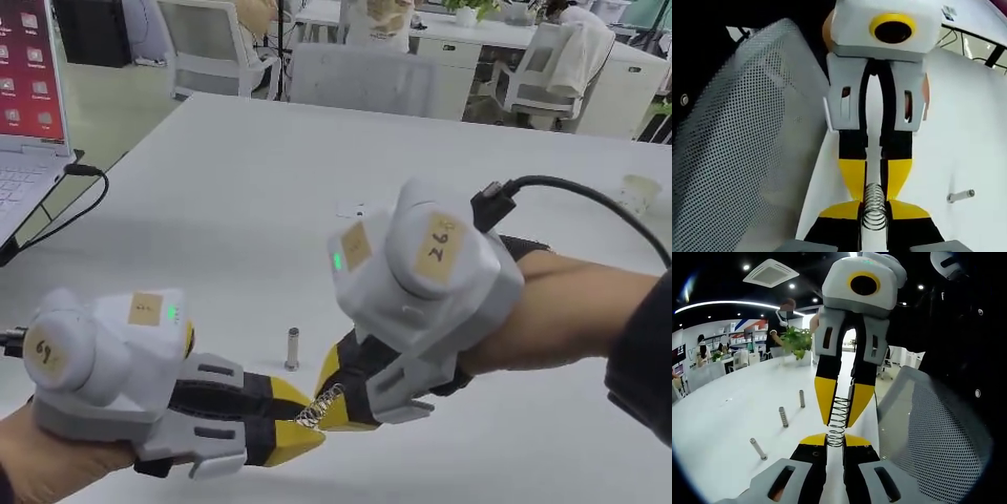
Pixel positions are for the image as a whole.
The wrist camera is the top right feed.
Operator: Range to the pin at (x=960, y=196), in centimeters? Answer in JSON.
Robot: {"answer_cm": 18.2}
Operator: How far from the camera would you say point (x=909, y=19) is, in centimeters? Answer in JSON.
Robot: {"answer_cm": 7.0}
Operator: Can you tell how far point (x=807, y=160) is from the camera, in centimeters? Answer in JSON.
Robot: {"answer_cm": 28.5}
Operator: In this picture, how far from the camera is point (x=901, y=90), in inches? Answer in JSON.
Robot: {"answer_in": 5.0}
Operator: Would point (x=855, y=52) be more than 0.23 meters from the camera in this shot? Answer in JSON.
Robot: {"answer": false}
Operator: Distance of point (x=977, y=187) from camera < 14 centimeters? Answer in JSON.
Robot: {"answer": false}
